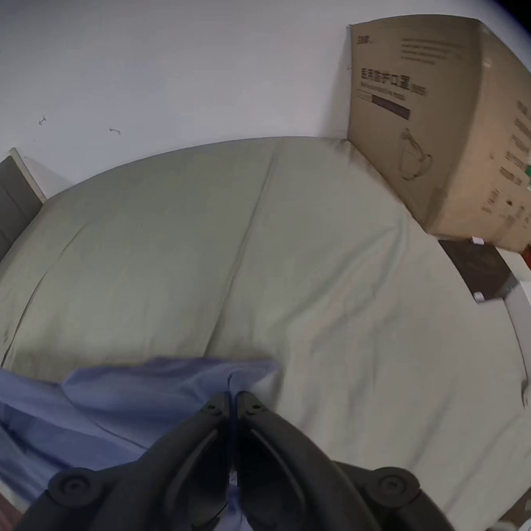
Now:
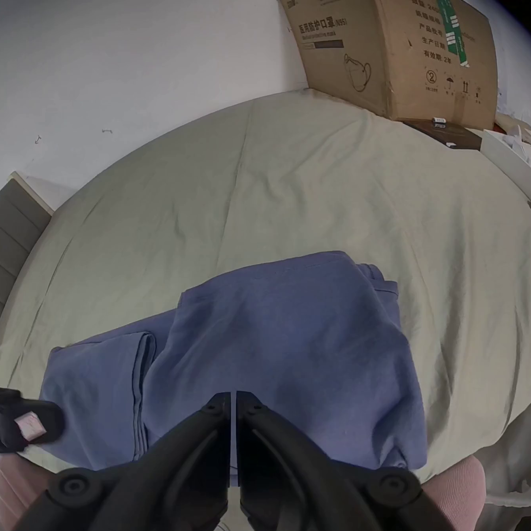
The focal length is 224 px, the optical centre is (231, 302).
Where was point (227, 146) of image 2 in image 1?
[230, 222]
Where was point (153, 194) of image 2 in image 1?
[133, 266]
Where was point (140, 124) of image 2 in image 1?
[151, 132]
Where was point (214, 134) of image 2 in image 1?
[223, 187]
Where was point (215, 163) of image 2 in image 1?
[208, 252]
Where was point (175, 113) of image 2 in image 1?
[192, 130]
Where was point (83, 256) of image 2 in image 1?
[52, 315]
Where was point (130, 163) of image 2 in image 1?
[128, 182]
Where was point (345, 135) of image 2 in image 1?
[369, 260]
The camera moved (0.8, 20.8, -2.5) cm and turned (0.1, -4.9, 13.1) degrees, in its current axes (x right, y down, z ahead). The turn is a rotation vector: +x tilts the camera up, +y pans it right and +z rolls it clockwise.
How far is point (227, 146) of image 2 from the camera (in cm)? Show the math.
Match in image 1: (230, 222)
Lens distortion: too large to triangulate
Estimated depth: about 44.1 cm
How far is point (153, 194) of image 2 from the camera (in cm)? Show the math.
Match in image 1: (133, 266)
Lens distortion: too large to triangulate
Estimated depth: about 43.5 cm
